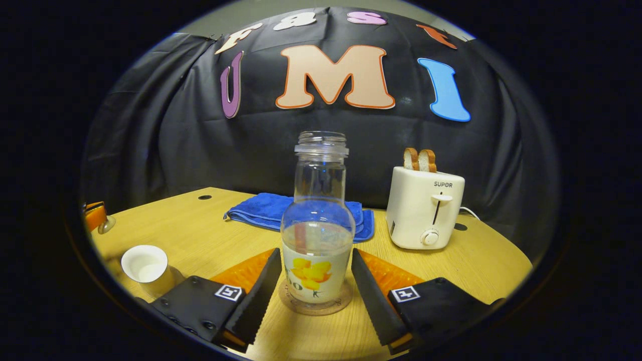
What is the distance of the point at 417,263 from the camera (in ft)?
0.677

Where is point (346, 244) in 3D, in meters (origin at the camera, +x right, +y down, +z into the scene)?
(0.018, 0.050, 0.109)

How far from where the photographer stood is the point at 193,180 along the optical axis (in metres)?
0.657

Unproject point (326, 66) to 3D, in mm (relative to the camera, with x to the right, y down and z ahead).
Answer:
(15, -428, 373)

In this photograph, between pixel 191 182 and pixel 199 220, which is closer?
pixel 199 220

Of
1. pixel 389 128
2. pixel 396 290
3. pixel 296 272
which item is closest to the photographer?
pixel 396 290

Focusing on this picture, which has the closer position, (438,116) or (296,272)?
(296,272)

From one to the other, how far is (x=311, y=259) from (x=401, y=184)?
23.8 cm

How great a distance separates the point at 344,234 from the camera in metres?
0.108

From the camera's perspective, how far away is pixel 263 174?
0.542 meters

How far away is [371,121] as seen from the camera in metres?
0.407

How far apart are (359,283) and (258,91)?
63.6 centimetres

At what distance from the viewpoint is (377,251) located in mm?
258

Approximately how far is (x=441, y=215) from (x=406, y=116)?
0.334 meters

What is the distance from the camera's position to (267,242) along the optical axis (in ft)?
0.902

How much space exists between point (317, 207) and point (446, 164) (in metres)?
0.482

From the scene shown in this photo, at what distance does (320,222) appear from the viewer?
10.4 cm

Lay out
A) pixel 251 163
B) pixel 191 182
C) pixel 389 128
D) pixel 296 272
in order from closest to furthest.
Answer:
pixel 296 272 → pixel 389 128 → pixel 251 163 → pixel 191 182

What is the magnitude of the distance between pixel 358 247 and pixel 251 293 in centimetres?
24.4

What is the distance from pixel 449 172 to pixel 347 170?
0.337m

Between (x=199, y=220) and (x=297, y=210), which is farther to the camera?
(x=199, y=220)

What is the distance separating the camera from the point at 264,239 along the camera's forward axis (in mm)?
287

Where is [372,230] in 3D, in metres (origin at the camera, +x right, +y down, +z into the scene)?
(0.110, 0.114, 0.321)
